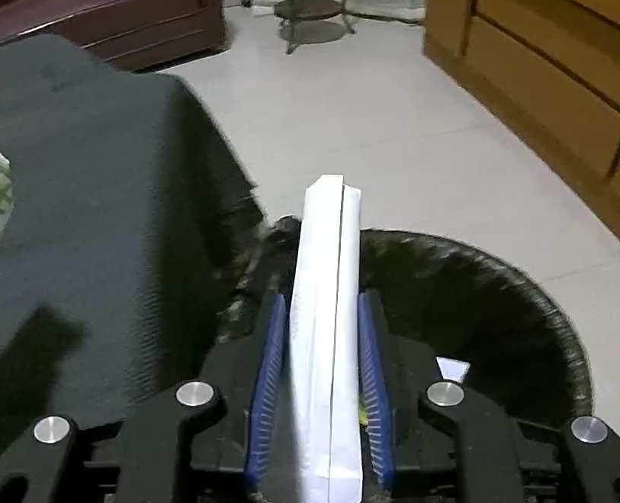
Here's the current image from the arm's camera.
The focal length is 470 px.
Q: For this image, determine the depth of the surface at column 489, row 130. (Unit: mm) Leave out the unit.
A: 1285
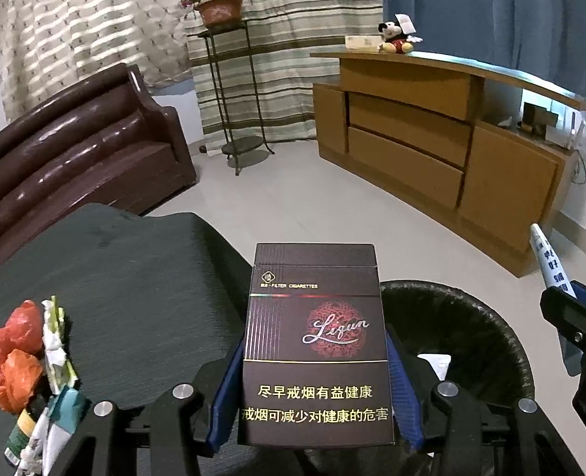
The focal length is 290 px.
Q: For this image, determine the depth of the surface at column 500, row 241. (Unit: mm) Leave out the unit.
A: 824
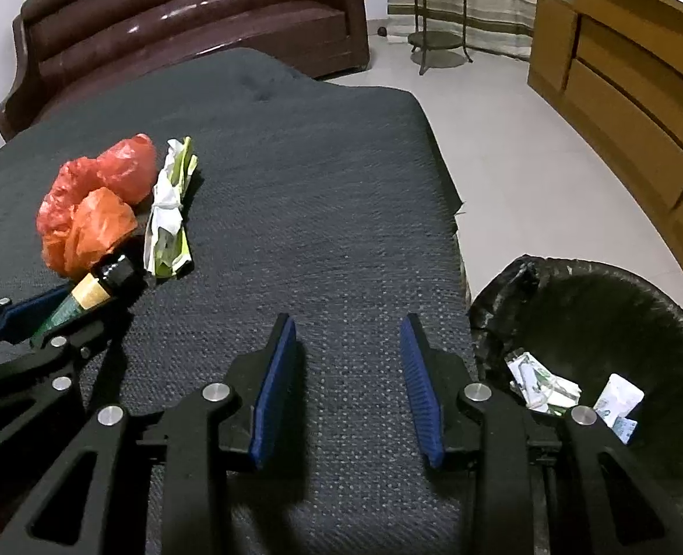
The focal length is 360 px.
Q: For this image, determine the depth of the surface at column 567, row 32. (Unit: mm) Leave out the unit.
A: 883
